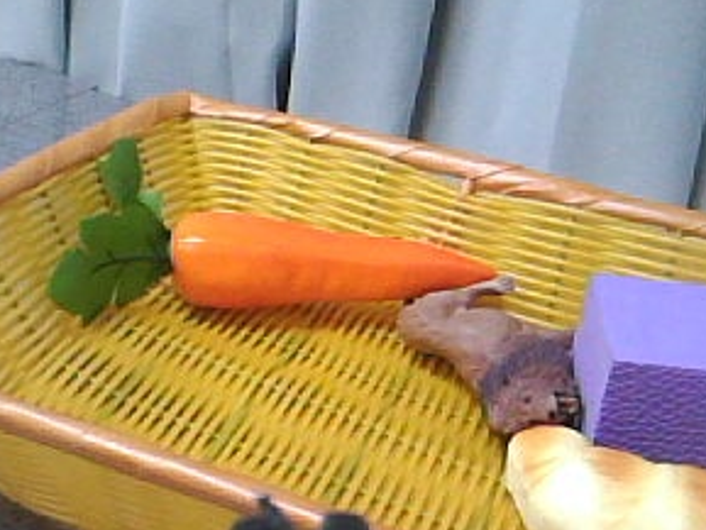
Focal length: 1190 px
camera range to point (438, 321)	0.479 m
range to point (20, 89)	0.739 m
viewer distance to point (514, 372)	0.441 m
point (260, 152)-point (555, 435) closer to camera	point (555, 435)
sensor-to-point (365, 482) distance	0.417 m
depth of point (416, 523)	0.403 m
